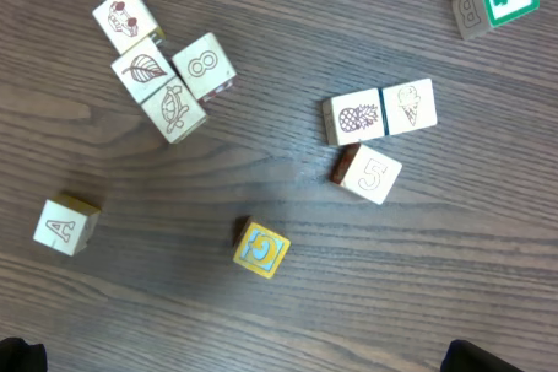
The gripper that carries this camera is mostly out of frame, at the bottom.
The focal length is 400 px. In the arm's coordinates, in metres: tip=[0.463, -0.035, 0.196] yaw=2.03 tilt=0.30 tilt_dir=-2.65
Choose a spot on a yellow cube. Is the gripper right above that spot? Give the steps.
Yellow cube: at (263, 247)
Going straight down, the gripper lands at: (228, 226)
Gap right in the image ≈ 0.024 m
Gap up in the image ≈ -0.008 m
Image right, in the arm's axes = (cos(yaw), sin(yaw)) = (cos(2.03), sin(2.03)) = (-0.443, 0.896)
Image up, in the arm's axes = (-sin(yaw), cos(yaw)) = (-0.896, -0.443)
Move = gap right * image right + gap up * image up = 0.024 * (-0.443, 0.896) + (-0.008) * (-0.896, -0.443) = (-0.003, 0.025) m
New position = tip + move = (0.463, -0.035) + (-0.003, 0.025) = (0.460, -0.010) m
Length of the move = sqrt((-0.003)^2 + 0.025^2) = 0.025 m
Lined up (within 0.02 m)? 0.025 >= 0.02, so no
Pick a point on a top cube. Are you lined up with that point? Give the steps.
Top cube: at (134, 23)
Going straight down, the gripper lands at: (228, 226)
Gap right in the image ≈ -0.059 m
Gap up in the image ≈ 0.129 m
Image right, in the arm's axes = (cos(yaw), sin(yaw)) = (cos(2.03), sin(2.03)) = (-0.443, 0.896)
Image up, in the arm's axes = (-sin(yaw), cos(yaw)) = (-0.896, -0.443)
Move = gap right * image right + gap up * image up = -0.059 * (-0.443, 0.896) + 0.129 * (-0.896, -0.443) = (-0.089, -0.110) m
New position = tip + move = (0.463, -0.035) + (-0.089, -0.110) = (0.374, -0.145) m
Length of the move = sqrt((-0.089)^2 + (-0.110)^2) = 0.141 m
Lined up (within 0.02 m)? 0.141 >= 0.02, so no
